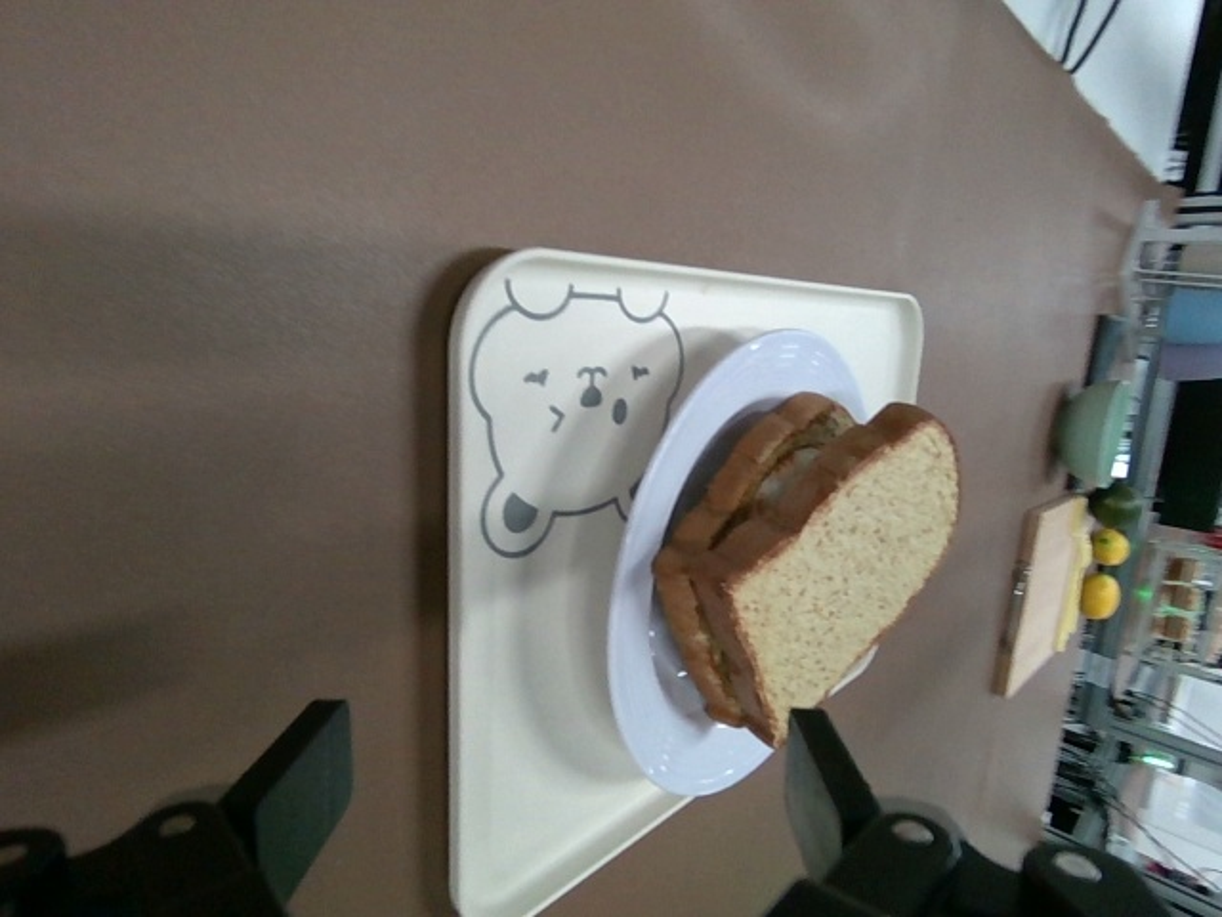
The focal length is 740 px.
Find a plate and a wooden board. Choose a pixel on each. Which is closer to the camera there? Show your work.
Plate: at (694, 755), depth ≈ 33.5 cm
Wooden board: at (1054, 553), depth ≈ 94.9 cm
Comparison: 33.5 < 94.9
Answer: plate
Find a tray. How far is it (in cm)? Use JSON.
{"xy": [579, 352], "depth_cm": 28.3}
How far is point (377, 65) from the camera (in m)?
0.208
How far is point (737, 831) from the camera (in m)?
0.457
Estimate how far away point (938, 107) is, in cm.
48.5
